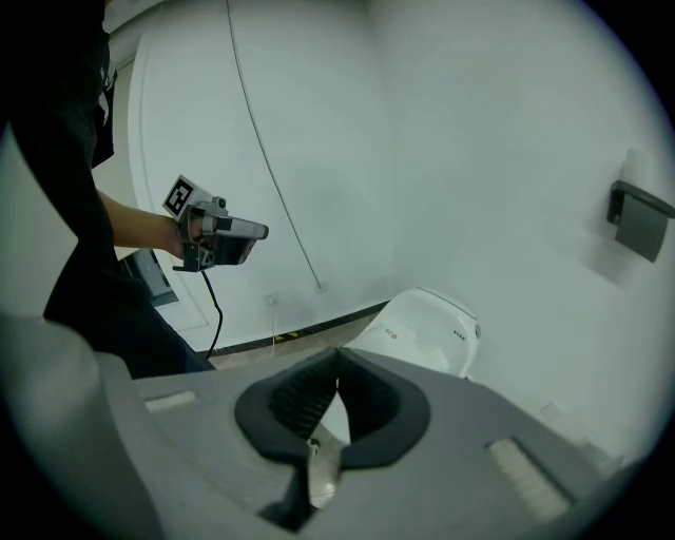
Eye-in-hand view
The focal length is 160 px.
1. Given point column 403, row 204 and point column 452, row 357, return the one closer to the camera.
point column 452, row 357
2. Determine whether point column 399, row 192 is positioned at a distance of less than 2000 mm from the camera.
Yes.
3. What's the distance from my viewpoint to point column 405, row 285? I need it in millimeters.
1151
